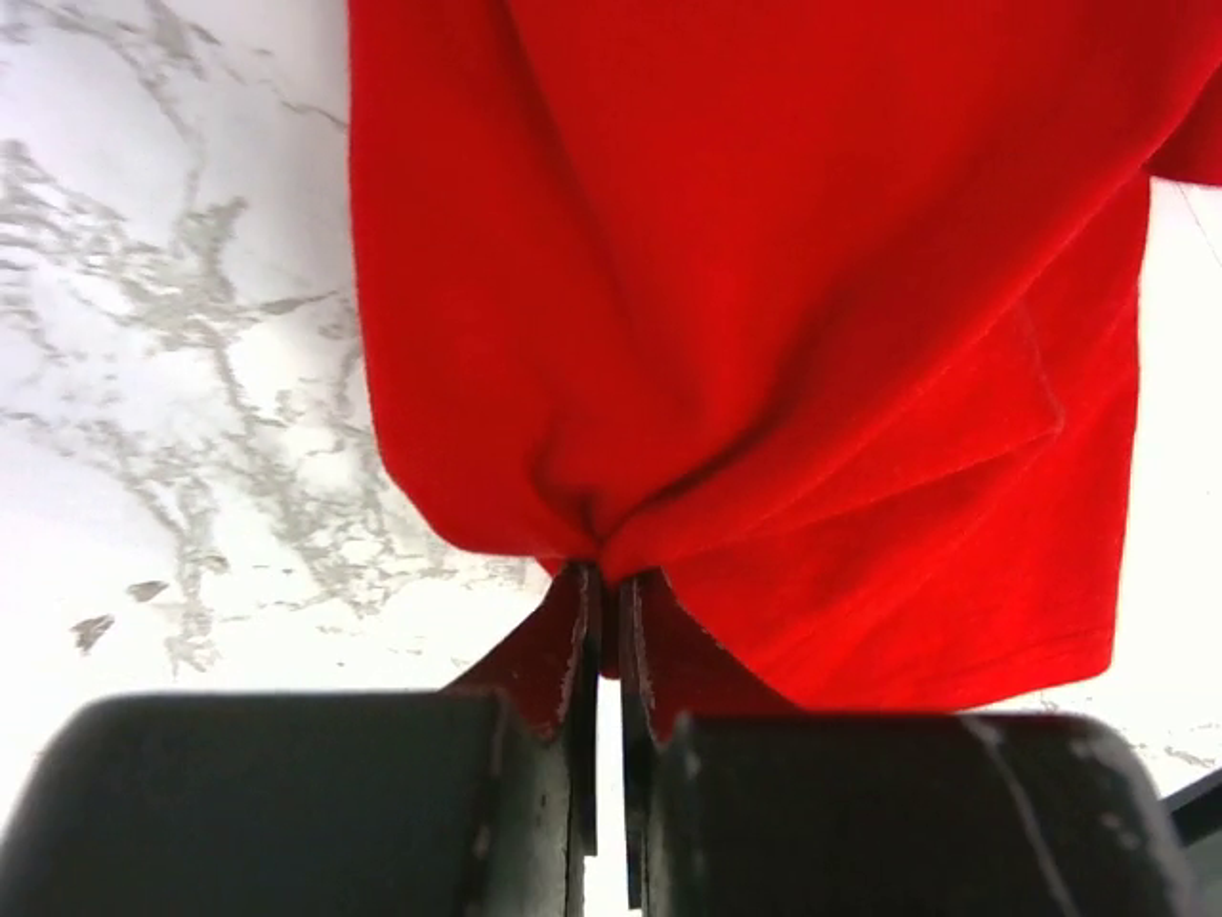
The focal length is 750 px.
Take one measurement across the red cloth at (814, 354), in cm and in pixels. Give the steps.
Actual size ≈ 16.6 cm
Edge pixels: (367, 354), (1135, 354)
Apparent size = 1135 - 367 = 768 px
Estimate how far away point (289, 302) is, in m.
0.142
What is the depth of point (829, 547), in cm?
17.6
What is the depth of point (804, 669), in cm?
19.8
